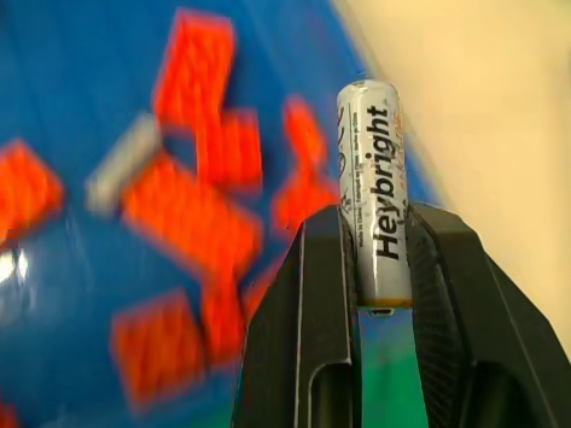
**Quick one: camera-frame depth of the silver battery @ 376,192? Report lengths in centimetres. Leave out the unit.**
9.6

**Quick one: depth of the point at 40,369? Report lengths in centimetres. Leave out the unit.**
19.7

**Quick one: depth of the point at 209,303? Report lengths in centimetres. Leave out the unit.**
21.1

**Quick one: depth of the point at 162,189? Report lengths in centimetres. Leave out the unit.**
22.4

